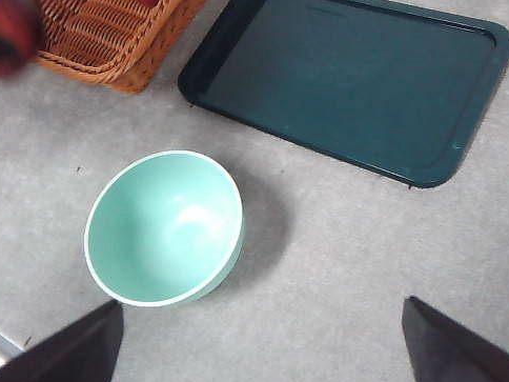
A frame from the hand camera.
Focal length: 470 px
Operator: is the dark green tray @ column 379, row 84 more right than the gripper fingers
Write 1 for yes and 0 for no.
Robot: 1
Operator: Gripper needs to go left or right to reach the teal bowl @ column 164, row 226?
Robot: Easy: left.
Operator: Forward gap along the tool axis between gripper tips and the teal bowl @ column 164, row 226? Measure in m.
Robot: 0.260m or so.
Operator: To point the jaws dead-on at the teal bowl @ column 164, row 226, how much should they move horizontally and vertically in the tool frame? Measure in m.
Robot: Shift 0.083m left and 0.094m down.
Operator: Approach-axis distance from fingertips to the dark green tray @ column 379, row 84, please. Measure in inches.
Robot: Approximately 12.2in.
